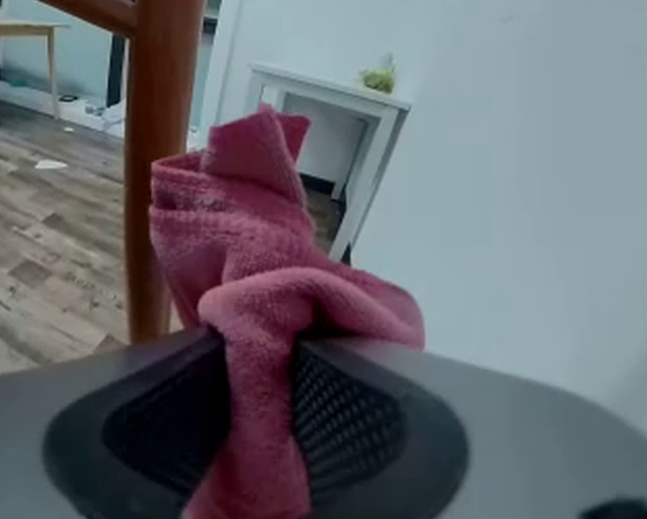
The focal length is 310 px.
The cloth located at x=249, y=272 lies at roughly 0.098 m from the camera.
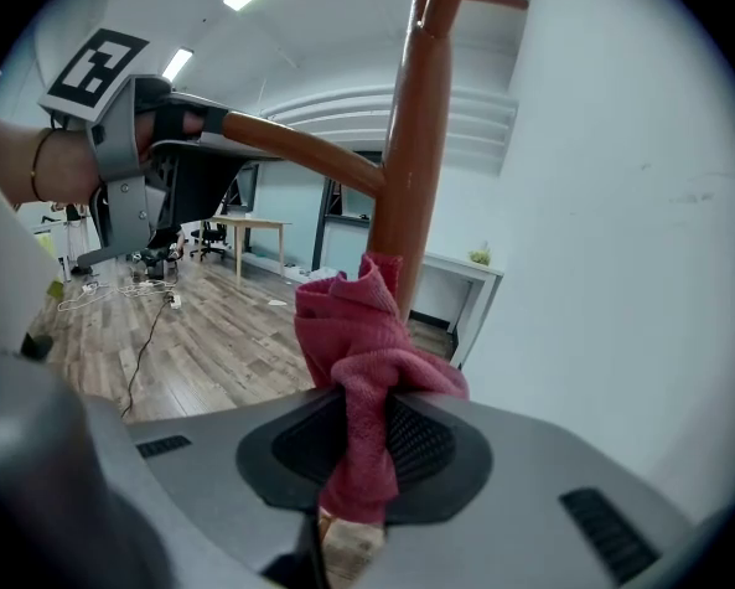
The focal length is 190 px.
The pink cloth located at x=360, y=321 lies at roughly 0.096 m from the camera.
